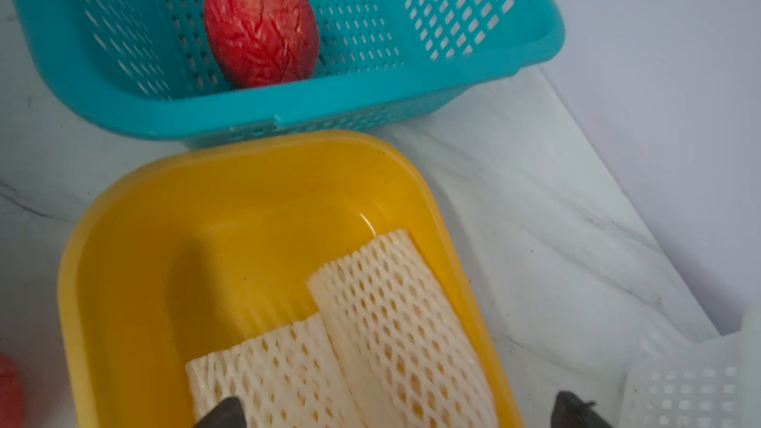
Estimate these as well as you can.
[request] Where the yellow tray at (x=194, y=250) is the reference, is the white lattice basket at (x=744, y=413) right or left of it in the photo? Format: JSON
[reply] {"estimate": "right"}
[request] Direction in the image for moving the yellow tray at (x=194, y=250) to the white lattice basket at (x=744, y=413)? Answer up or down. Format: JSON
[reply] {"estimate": "down"}
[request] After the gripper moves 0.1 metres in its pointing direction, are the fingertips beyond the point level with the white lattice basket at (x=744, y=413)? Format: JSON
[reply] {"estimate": true}
